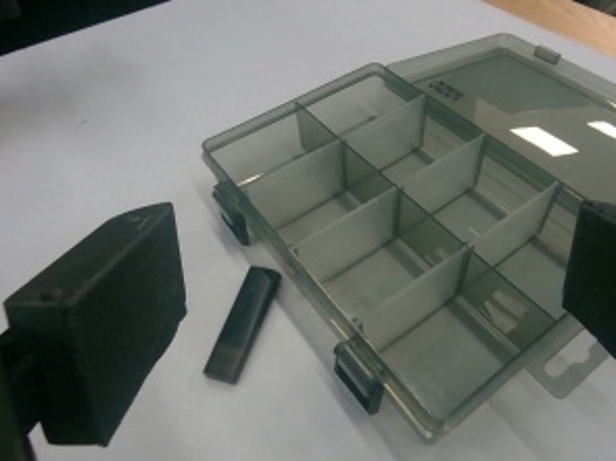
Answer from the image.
depth difference (the surface at column 24, row 151 farther than the surface at column 107, row 374): 27 cm
shallower of the surface at column 63, row 153 and the surface at column 596, row 284: The surface at column 596, row 284
the surface at column 178, row 67 depth estimate: 40 cm
farther from camera (the surface at column 412, row 170 vs the surface at column 174, row 130): The surface at column 174, row 130
measured distance the surface at column 174, row 130 to the surface at column 107, row 374: 29 cm
dist the surface at column 63, row 153 to the surface at column 178, row 67: 12 cm
